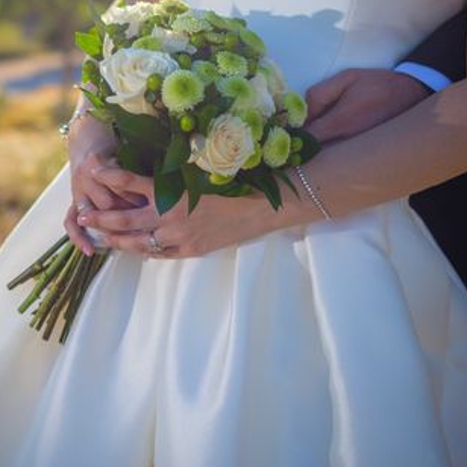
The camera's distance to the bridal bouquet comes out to 519 mm.
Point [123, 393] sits 611 mm from the camera.
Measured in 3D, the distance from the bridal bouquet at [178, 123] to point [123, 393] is 275 mm.
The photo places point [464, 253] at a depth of 659 mm.
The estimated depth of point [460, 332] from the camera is 600 mm.
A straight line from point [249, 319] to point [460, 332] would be 204 mm long.
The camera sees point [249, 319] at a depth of 578 mm.
